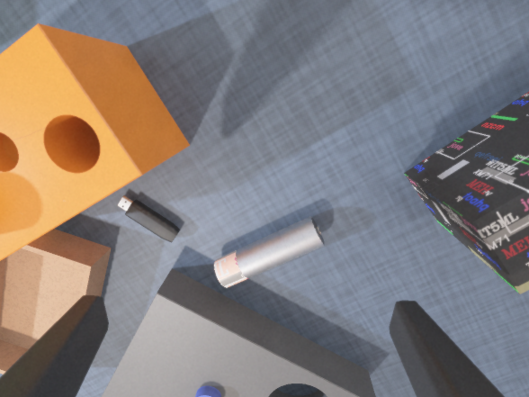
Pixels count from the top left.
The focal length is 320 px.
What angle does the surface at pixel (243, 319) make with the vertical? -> around 0°
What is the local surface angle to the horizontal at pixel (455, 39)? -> around 0°
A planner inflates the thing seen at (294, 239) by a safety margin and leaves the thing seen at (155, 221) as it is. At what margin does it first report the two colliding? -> around 3 cm
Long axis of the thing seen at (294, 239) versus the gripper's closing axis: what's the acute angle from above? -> around 30°
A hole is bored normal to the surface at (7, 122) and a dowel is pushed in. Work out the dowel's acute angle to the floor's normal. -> around 0°
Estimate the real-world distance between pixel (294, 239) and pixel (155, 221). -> around 8 cm
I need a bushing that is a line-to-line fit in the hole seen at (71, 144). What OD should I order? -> around 2 cm
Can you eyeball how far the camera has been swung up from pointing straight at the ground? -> around 20°
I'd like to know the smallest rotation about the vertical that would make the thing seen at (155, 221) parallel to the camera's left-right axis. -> around 35°
